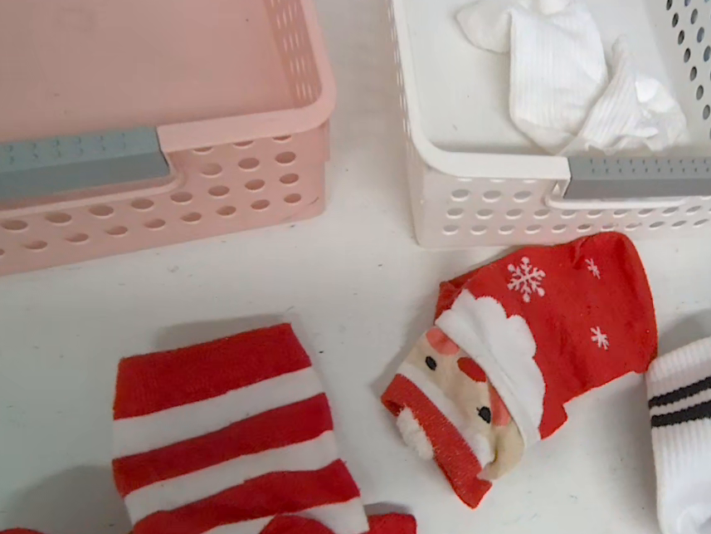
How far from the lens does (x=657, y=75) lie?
36.3cm

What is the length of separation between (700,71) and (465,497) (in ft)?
0.96

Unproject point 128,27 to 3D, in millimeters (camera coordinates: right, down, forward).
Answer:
(-112, -117, 365)

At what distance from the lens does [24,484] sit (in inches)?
10.28

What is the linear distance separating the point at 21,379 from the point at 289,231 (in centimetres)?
12.4

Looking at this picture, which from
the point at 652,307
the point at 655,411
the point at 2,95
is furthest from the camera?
the point at 2,95

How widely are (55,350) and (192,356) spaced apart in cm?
6.8

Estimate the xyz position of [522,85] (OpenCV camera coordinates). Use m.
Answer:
(0.098, -0.099, 0.325)

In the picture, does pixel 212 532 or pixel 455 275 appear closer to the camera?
pixel 212 532

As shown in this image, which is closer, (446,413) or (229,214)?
(446,413)

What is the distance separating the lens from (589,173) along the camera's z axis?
225mm

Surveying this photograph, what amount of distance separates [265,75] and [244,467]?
20.6 cm

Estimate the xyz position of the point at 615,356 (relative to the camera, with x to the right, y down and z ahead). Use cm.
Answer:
(13.1, 4.2, 26.1)

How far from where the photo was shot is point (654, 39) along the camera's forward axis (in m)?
0.38

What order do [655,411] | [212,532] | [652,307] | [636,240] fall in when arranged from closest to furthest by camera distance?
[212,532] < [655,411] < [652,307] < [636,240]

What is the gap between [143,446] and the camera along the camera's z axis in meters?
0.24

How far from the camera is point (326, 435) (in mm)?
257

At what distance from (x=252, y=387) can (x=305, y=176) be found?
0.09 meters

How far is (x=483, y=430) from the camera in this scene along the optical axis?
0.24 m

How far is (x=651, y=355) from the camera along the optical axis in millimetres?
269

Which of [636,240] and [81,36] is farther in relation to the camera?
[81,36]

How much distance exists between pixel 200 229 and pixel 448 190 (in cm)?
12.0

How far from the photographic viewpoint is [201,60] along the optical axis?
356 millimetres
